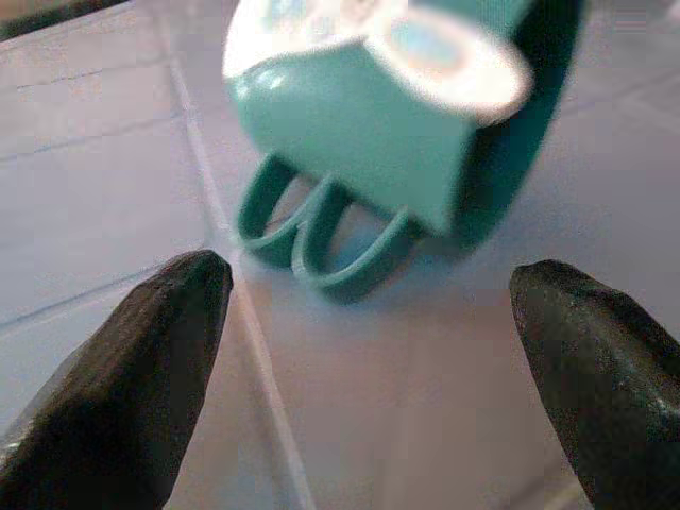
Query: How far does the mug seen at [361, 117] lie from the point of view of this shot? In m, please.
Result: 0.109 meters from the camera.
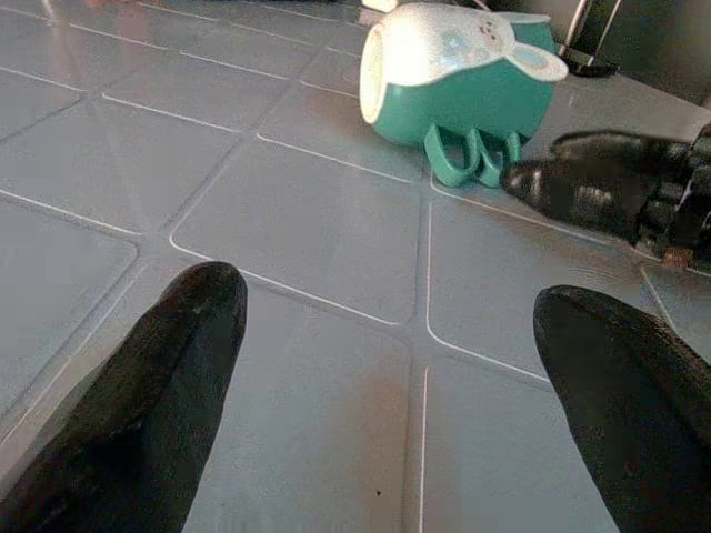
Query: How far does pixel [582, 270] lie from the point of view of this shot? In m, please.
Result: 0.207 meters from the camera.
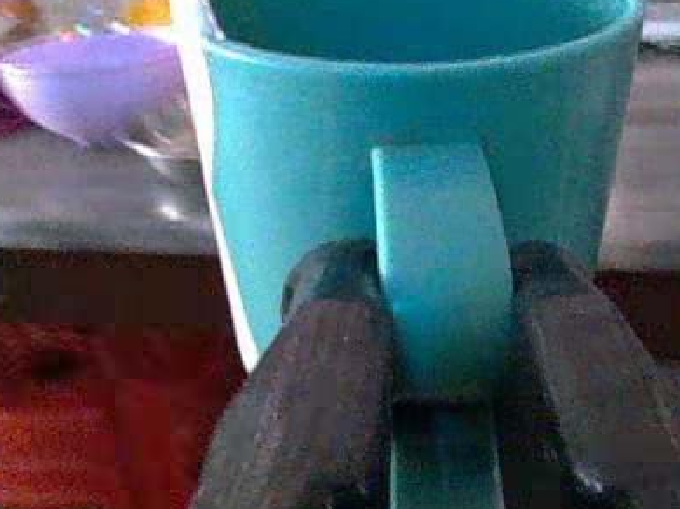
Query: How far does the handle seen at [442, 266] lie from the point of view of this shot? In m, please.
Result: 0.077 meters from the camera.
